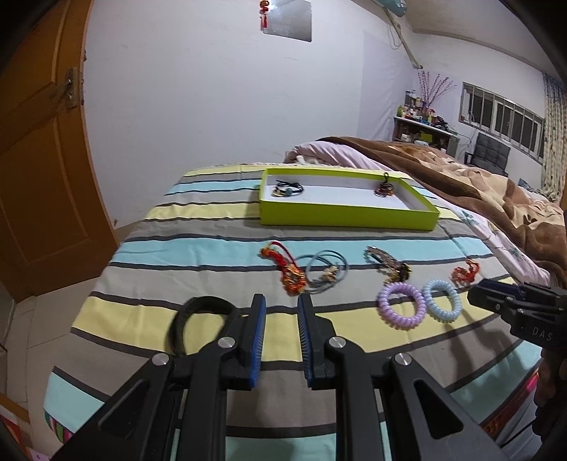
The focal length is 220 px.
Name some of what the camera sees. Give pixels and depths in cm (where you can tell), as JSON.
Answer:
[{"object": "wooden door", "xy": [39, 177]}, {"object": "light blue coil tie", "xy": [443, 300]}, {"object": "black band", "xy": [198, 325]}, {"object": "beaded clip", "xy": [388, 264], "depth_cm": 22.4}, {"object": "lime green tray", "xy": [347, 217], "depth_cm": 27.6}, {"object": "dark hair tie", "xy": [288, 190]}]

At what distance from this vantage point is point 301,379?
0.427ft

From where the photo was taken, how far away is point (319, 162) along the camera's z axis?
734mm

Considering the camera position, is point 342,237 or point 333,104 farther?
point 333,104

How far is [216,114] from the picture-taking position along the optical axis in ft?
3.524

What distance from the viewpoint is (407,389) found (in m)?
0.049

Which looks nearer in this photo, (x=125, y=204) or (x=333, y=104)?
(x=125, y=204)

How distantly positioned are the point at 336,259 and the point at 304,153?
0.646 m

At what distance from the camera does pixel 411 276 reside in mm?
213

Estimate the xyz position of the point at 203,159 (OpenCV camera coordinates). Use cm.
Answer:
(-46.2, -50.9, 118.6)

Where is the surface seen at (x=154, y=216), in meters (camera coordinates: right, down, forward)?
(-0.201, -0.044, 0.304)

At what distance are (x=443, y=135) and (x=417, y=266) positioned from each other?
2.457 meters

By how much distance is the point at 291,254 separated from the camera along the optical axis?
240 millimetres

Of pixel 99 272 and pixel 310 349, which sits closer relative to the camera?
pixel 310 349

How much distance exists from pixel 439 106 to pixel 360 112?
1.210 metres

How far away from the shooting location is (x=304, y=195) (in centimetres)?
36.0

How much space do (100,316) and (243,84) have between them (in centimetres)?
136.1

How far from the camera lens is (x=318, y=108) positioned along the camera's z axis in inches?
55.30
